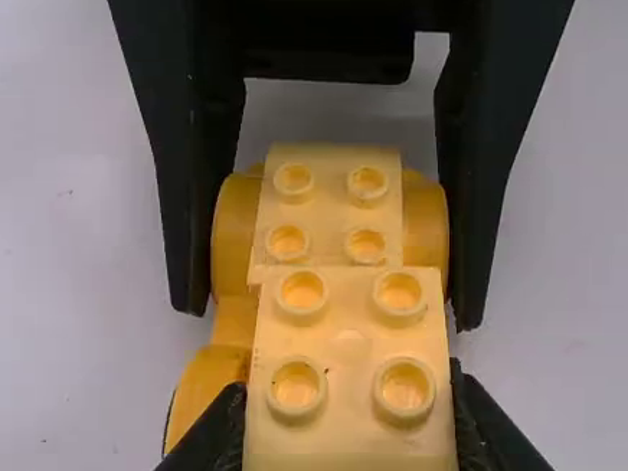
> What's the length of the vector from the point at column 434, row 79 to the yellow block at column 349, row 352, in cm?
roughly 13.7 centimetres
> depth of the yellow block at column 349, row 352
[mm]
Around 93 millimetres.
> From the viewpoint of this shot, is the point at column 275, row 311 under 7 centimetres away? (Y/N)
N
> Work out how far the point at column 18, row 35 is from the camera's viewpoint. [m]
I'd say 0.228 metres.
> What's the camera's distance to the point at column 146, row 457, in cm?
About 13.7 centimetres from the camera.
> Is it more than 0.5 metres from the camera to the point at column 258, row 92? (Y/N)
N
